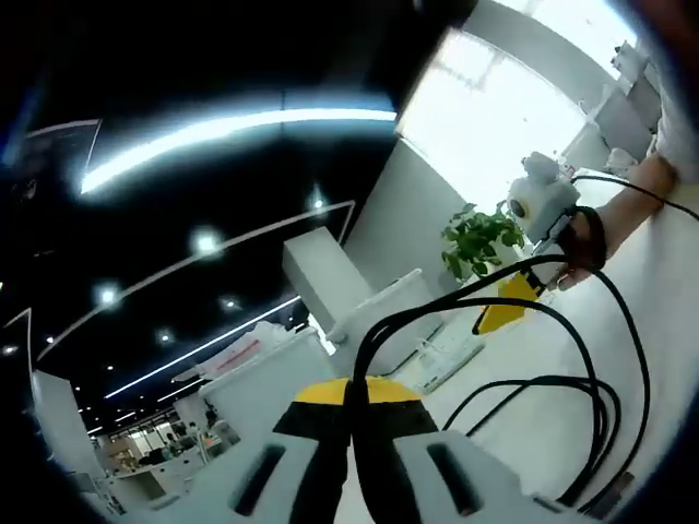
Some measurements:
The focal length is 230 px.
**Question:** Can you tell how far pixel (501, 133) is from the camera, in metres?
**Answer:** 1.743 metres

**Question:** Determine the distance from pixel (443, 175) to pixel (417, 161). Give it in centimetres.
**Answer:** 42.2 centimetres

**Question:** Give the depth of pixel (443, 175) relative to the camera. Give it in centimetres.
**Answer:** 249.0 centimetres

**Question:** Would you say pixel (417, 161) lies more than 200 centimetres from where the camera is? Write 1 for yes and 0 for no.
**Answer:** 1

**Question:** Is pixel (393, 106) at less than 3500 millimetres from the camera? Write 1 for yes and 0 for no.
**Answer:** 1

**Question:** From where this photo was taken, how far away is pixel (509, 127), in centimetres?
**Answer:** 163.7 centimetres

